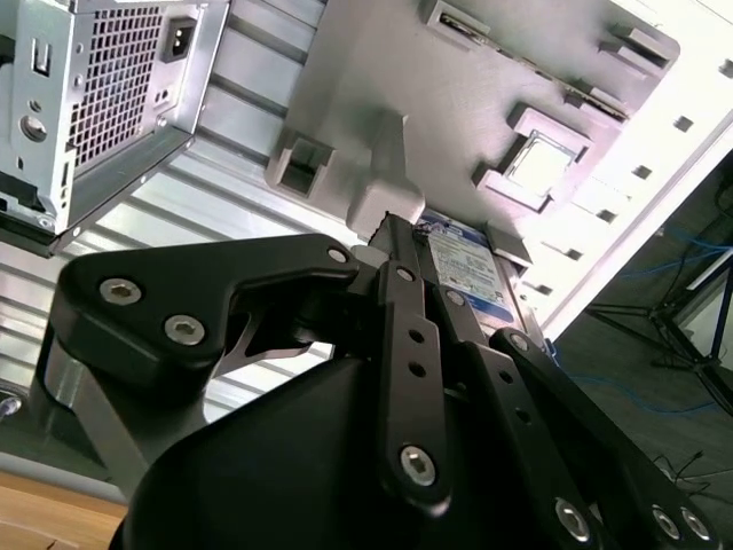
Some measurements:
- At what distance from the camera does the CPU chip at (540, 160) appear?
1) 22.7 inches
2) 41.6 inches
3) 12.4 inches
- 3)
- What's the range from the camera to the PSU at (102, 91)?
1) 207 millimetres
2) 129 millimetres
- 1)
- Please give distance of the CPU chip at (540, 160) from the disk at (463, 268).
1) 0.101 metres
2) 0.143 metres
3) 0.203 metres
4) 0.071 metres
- 1)
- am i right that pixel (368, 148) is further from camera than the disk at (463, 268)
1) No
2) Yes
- 2)
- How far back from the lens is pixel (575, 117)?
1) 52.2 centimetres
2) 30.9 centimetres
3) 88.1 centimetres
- 2)
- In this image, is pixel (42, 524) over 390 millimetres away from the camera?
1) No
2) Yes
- 2)
